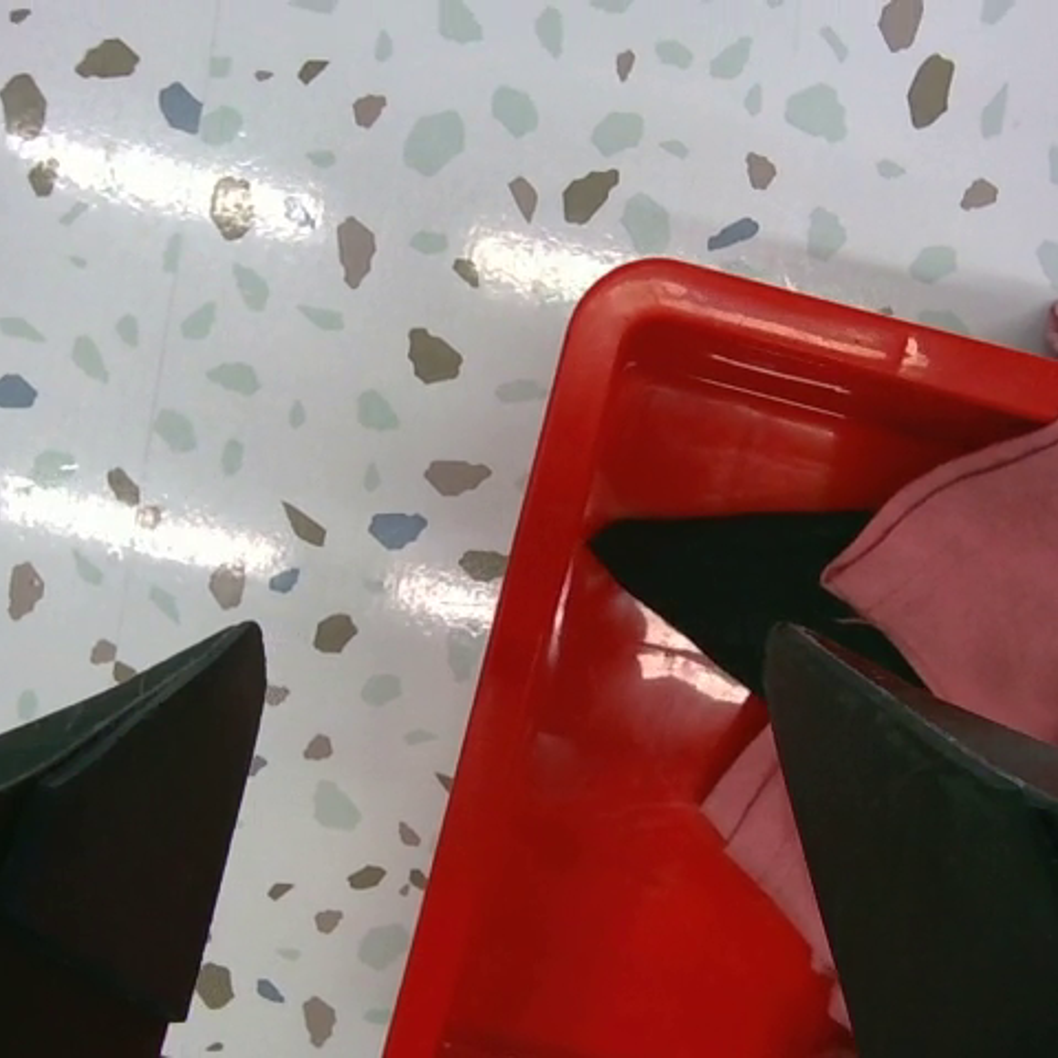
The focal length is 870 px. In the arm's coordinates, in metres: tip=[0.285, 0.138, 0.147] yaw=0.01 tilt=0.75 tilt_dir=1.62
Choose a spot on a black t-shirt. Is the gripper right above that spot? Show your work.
Black t-shirt: pixel (724, 578)
Spot straight below the gripper: (524, 588)
Gap right in the image ~ 0.060 m
Gap up in the image ~ -0.008 m
Image right, in the arm's axes = (cos(yaw), sin(yaw)) = (cos(0.01), sin(0.01)) = (1.000, 0.010)
Image up, in the arm's axes = (-sin(yaw), cos(yaw)) = (-0.010, 1.000)
Move = gap right * image right + gap up * image up = 0.060 * (1.000, 0.010) + (-0.008) * (-0.010, 1.000) = (0.060, -0.007) m
New position = tip + move = (0.285, 0.138) + (0.060, -0.007) = (0.345, 0.131) m
Length of the move = sqrt(0.060**2 + (-0.007)**2) = 0.060 m
Lined up (within 0.02 m)? 0.060 >= 0.02, so no
